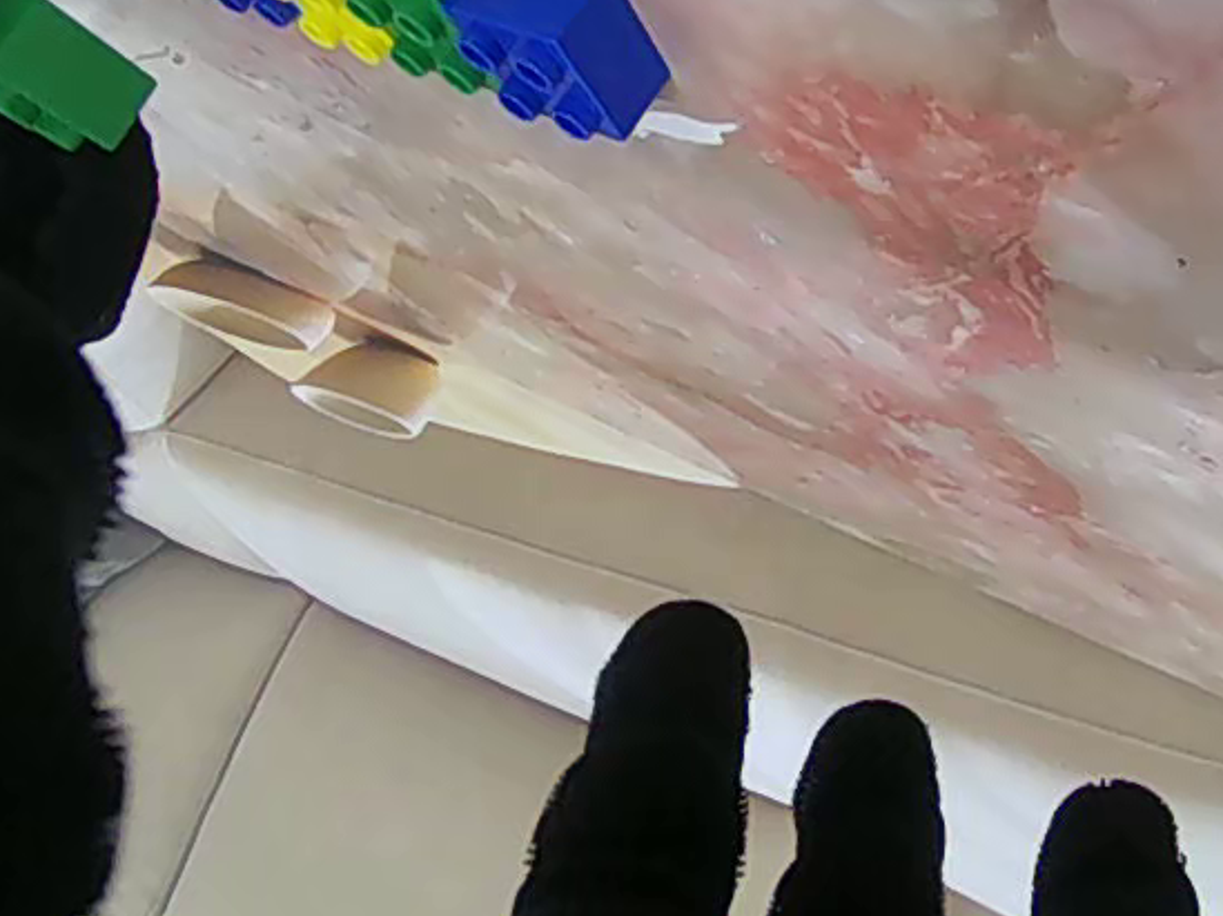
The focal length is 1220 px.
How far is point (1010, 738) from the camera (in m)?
0.534
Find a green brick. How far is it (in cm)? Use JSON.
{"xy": [47, 74], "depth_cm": 25.5}
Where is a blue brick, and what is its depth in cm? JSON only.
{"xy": [544, 12], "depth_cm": 22.9}
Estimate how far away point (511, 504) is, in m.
0.698
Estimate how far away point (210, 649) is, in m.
0.736
